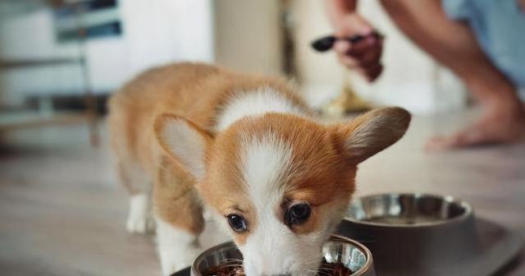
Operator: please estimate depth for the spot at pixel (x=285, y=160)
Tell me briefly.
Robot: Roughly 65.1 cm from the viewpoint.
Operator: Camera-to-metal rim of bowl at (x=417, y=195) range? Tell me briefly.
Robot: 90.0 cm.
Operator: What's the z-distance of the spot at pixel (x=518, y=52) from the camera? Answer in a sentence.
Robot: It's about 122.6 cm away.
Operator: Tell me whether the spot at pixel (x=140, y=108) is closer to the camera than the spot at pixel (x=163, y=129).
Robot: nope
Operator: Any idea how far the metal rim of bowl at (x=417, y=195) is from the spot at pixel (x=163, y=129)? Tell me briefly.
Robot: Straight line: 32.0 cm.
